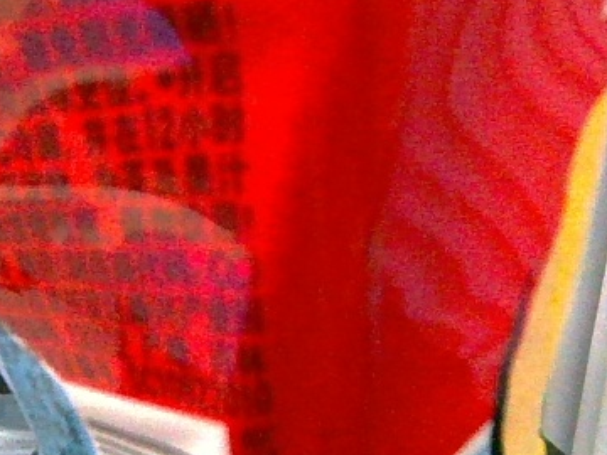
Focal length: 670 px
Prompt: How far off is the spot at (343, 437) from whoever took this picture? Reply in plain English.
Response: In this image, the depth of the spot at (343, 437) is roughly 63 mm.

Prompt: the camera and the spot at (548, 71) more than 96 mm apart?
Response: No

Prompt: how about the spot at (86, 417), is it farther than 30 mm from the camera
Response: Yes

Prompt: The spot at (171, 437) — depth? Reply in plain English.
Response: Along the camera's viewing axis, the spot at (171, 437) is 61 mm out.

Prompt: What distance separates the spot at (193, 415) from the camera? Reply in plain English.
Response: In this image, the depth of the spot at (193, 415) is roughly 60 mm.

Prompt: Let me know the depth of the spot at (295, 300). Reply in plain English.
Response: The distance between the lens and the spot at (295, 300) is 59 mm.

